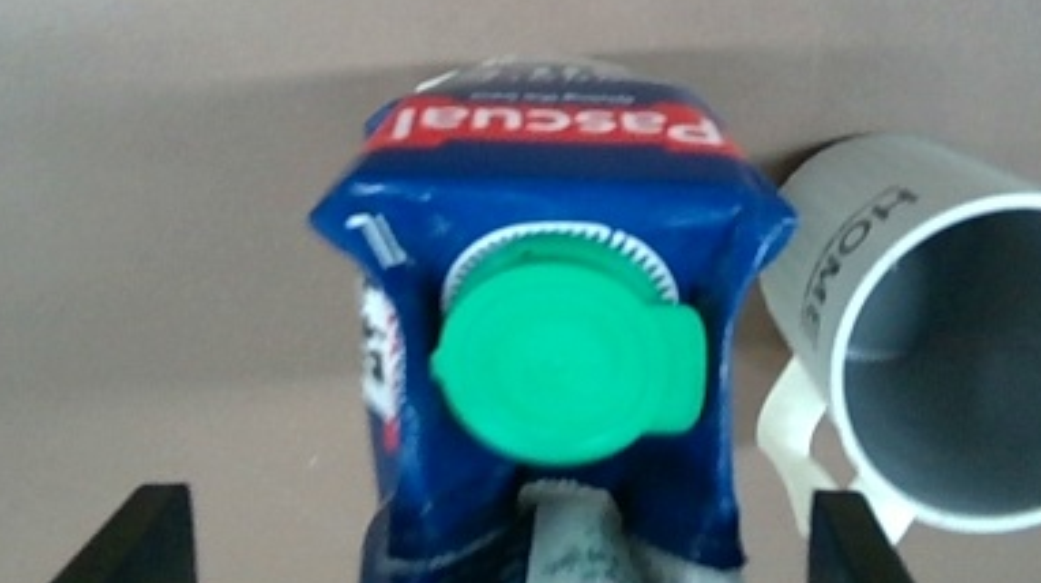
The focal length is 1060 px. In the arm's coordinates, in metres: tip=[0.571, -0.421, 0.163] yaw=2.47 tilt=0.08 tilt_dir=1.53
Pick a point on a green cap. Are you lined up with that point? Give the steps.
Green cap: pixel (568, 360)
Spot straight below the gripper: (501, 552)
Error right in the image ~ 0.010 m
Error up in the image ~ 0.040 m
Image right, in the arm's axes = (cos(yaw), sin(yaw)) = (cos(2.47), sin(2.47)) = (-0.783, 0.622)
Image up, in the arm's axes = (-sin(yaw), cos(yaw)) = (-0.622, -0.783)
Move = error right * image right + error up * image up = 0.010 * (-0.783, 0.622) + 0.040 * (-0.622, -0.783) = (-0.033, -0.025) m
New position = tip + move = (0.571, -0.421) + (-0.033, -0.025) = (0.538, -0.446) m
Distance to move = sqrt((-0.033)**2 + (-0.025)**2) = 0.041 m
Lined up (within 0.02 m)? 0.041 >= 0.02, so no
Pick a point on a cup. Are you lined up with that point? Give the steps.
Cup: pixel (979, 325)
Spot straight below the gripper: (501, 552)
Error right in the image ~ 0.144 m
Error up in the image ~ -0.017 m, ignoring height (the point only appears above the landing spot because of the viewpoint)
Image right, in the arm's axes = (cos(yaw), sin(yaw)) = (cos(2.47), sin(2.47)) = (-0.783, 0.622)
Image up, in the arm's axes = (-sin(yaw), cos(yaw)) = (-0.622, -0.783)
Move = error right * image right + error up * image up = 0.144 * (-0.783, 0.622) + (-0.017) * (-0.622, -0.783) = (-0.102, 0.103) m
New position = tip + move = (0.571, -0.421) + (-0.102, 0.103) = (0.469, -0.318) m
Distance to move = sqrt((-0.102)**2 + 0.103**2) = 0.145 m
Lined up (within 0.02 m)? 0.145 >= 0.02, so no
